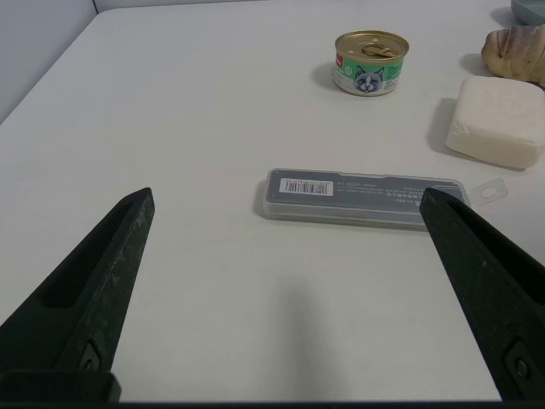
What's the actual width across the squat tin can at [370, 63] (cm)? No need to be exact.
It's about 6cm across.
What distance is the squat tin can at [370, 63] from the camera at (cm)? No need to be exact.
About 31cm.
Any idea how far the flat grey case at [364, 196] is from the squat tin can at [370, 63] (cm)? No need to be exact.
Looks like 15cm.
How far is the flat grey case at [364, 196] from me, looking through this camera (cm)? No need to be exact.
Estimated at 22cm.
